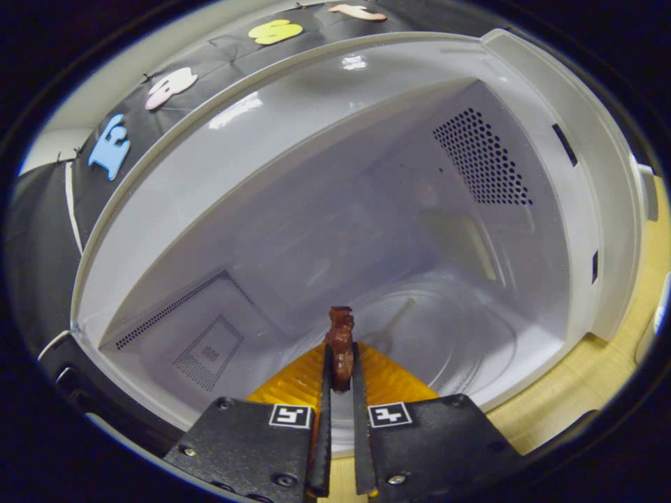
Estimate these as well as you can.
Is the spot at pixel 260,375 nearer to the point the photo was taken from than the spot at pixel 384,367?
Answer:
No.
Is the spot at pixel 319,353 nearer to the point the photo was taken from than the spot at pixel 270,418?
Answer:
No.
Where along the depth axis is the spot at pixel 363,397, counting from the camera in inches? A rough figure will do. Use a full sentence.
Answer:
The spot at pixel 363,397 has a depth from the camera of 3 in.
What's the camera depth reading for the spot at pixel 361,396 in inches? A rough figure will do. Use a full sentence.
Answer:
The spot at pixel 361,396 lies at roughly 3 in from the camera.
